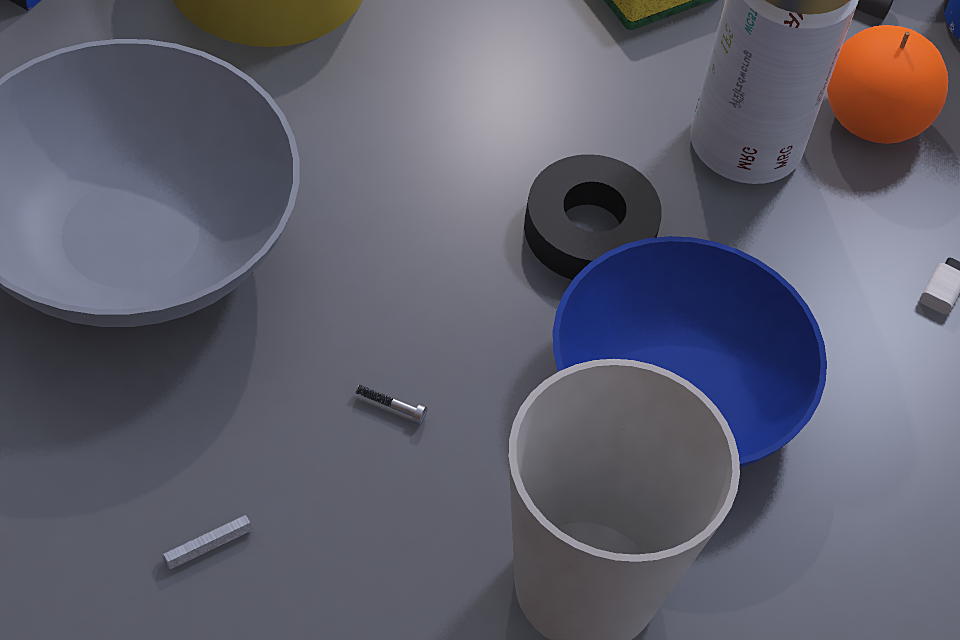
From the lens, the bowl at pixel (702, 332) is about eighty-eight centimetres away.
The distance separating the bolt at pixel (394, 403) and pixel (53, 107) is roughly twenty-three centimetres.
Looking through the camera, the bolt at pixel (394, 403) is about eighty-four centimetres away.
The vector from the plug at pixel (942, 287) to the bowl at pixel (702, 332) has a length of thirteen centimetres.
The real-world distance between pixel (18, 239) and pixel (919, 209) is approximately forty-six centimetres.
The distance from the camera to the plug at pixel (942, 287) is ninety centimetres.
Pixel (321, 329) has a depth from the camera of eighty-seven centimetres.
